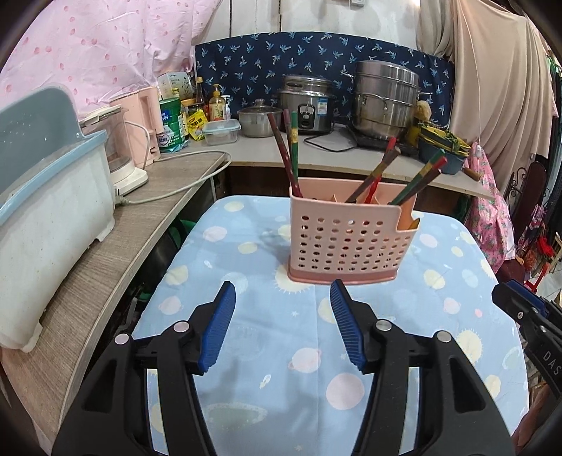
distance from camera to the rice cooker at pixel (x=308, y=105)	76.8 cm
farthest of the steel steamer pot at pixel (x=386, y=98) and the wooden counter at pixel (x=115, y=245)	The steel steamer pot
est. distance the steel steamer pot at pixel (x=386, y=98) to the wooden counter at pixel (x=115, y=245)	90.2 cm
the blue planet-print cloth at pixel (x=281, y=351) observed depth	24.1 cm
distance camera to the pink perforated utensil holder at pixel (x=351, y=242)	27.3 cm
real distance the pink perforated utensil holder at pixel (x=351, y=242) to the blue planet-print cloth at pixel (x=281, y=351)	16.8 cm
